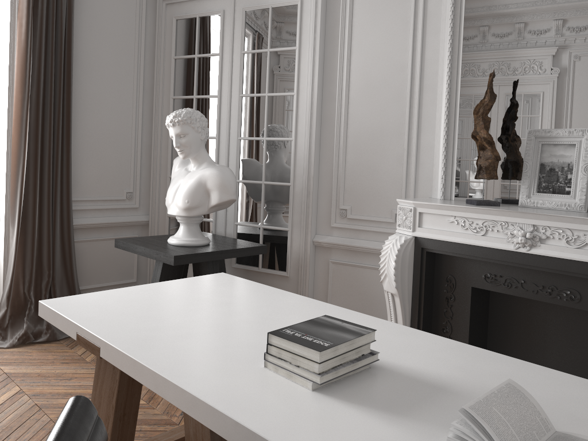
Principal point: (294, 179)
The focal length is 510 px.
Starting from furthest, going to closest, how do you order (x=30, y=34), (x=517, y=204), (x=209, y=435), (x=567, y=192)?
(x=30, y=34) → (x=517, y=204) → (x=567, y=192) → (x=209, y=435)

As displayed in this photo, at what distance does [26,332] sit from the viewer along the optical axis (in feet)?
11.4

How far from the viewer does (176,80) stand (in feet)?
14.0

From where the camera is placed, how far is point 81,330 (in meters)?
1.70

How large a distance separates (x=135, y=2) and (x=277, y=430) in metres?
4.01

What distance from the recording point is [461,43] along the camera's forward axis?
312 cm

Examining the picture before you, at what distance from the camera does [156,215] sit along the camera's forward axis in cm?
436

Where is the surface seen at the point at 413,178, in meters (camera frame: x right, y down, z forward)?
(0.79, -0.01, 3.35)

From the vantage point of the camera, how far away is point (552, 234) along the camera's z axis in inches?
94.6

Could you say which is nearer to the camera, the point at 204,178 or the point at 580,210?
the point at 580,210

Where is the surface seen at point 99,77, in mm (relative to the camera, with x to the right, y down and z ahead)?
(-1575, -825, 4100)

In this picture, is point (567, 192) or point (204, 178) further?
point (204, 178)

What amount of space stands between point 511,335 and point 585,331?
0.39m

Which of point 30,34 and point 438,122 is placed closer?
point 438,122

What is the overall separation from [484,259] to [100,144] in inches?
120

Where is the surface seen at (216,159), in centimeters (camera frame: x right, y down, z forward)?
(-62, -16, 405)

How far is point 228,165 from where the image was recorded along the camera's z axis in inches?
158

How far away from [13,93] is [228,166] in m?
1.63

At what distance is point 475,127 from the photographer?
9.25ft

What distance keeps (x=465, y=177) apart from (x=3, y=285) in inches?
130

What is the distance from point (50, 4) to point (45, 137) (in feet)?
3.18

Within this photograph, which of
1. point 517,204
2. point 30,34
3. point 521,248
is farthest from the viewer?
point 30,34

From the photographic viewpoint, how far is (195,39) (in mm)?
4166
